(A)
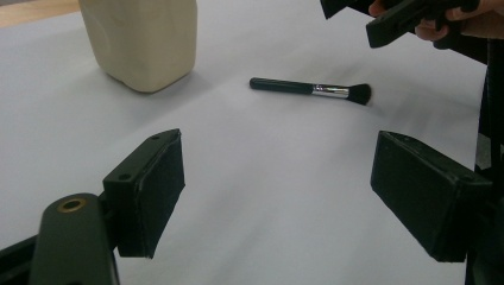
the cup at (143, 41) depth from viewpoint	0.209 m.
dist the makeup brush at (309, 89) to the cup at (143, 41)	0.181 m.
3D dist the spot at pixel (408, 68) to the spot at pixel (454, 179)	0.401 m.
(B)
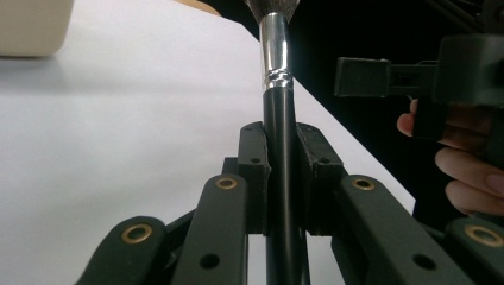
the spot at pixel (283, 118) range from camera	0.085 m.
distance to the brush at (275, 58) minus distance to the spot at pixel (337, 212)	0.023 m.
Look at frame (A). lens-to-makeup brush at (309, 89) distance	0.299 m.
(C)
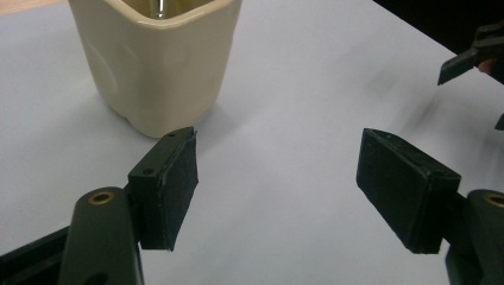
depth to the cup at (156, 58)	0.135 m.
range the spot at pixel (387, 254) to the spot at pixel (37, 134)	0.285 m.
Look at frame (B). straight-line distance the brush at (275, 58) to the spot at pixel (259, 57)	0.401 m.
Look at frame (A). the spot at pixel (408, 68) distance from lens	0.397 m.
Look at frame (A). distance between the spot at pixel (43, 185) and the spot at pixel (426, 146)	0.225 m.
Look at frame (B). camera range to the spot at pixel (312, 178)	0.076 m.
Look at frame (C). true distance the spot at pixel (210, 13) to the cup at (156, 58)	0.038 m.
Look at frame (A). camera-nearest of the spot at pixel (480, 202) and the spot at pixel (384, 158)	The spot at pixel (480, 202).
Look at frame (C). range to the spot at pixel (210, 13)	0.138 m.
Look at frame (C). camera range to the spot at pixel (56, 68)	0.221 m.
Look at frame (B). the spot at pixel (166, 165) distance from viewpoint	0.183 m.
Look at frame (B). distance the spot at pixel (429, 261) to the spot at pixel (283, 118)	0.053 m.
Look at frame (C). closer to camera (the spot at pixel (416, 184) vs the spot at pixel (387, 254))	The spot at pixel (416, 184).
